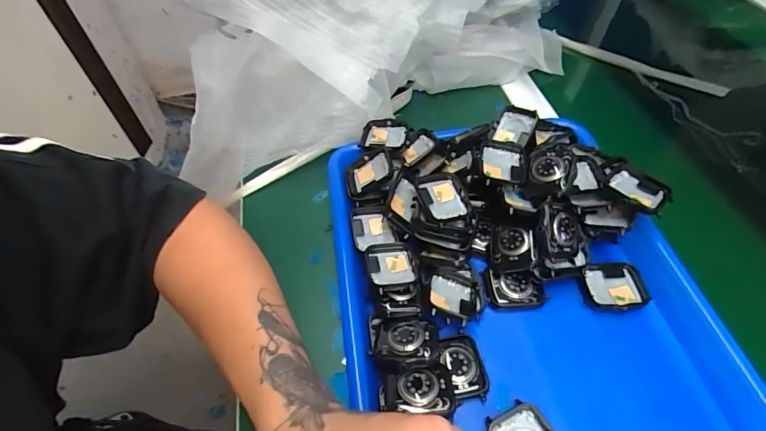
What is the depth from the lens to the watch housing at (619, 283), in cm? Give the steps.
Opposite edges: (582, 285), (645, 286)
True span parallel to the image plane ≈ 4.8 cm
Span in pixels = √((645 - 582)² + (286 - 285)²) = 63 px
Focal length ≈ 420 px
Distance = focal length · true span / span in pixels = 420 · 4.8 / 63 = 32.0 cm
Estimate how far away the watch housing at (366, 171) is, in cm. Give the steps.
Opposite edges: (373, 148), (373, 200)
True span parallel to the image plane ≈ 4.6 cm
Span in pixels = 200 - 148 = 52 px
Distance = focal length · true span / span in pixels = 420 · 4.6 / 52 = 37.2 cm
